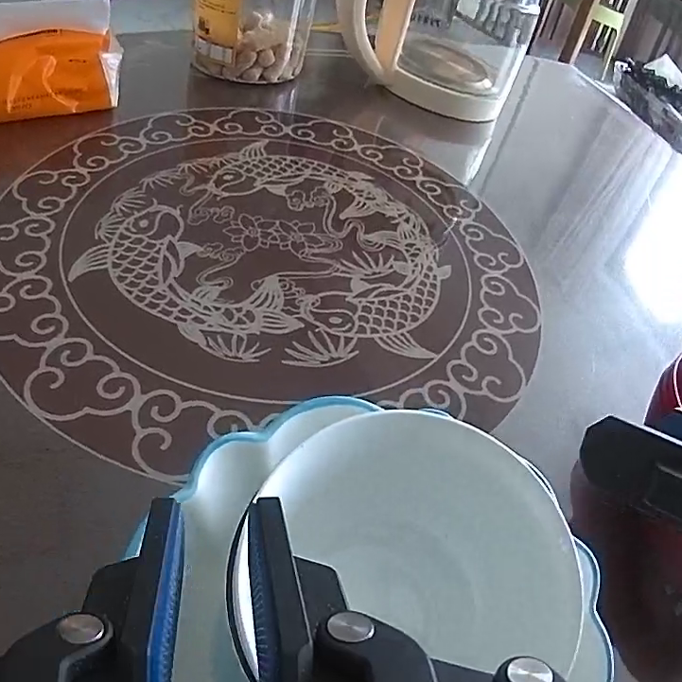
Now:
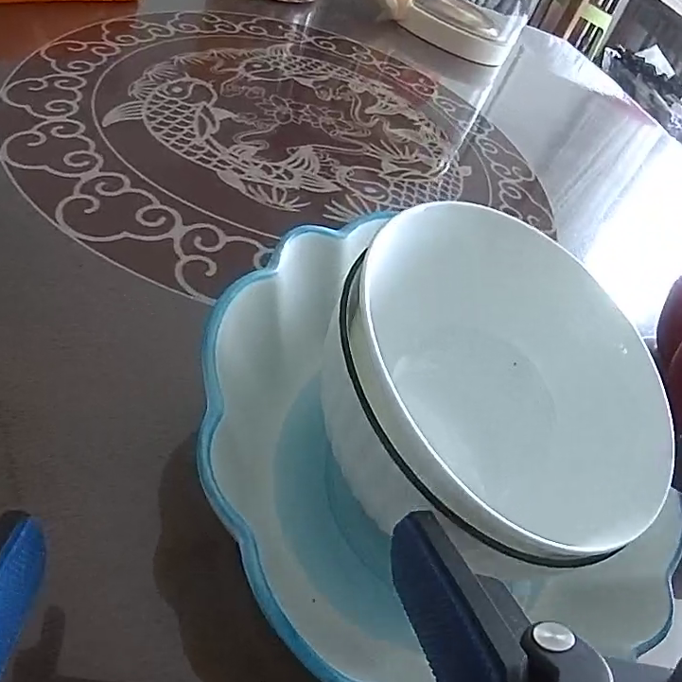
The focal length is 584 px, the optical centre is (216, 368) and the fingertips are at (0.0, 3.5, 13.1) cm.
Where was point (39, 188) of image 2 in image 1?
[8, 362]
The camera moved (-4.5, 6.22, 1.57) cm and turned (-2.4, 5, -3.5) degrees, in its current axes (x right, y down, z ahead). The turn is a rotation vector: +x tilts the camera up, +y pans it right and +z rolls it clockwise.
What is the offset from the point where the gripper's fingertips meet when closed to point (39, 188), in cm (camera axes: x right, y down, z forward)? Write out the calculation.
In image 1: (8, 362)
Lens distortion: too large to triangulate
Depth by eye: about 25.5 cm
Right of the camera: about -8.3 cm
Down from the camera: about -8.4 cm
From the fingertips = (right, down, depth) - fingertips = (-8.3, -8.4, 25.5) - (0.0, 3.5, 13.1) = (-8.3, -11.9, 12.4) cm
Would closing now pinch that exact spot? no
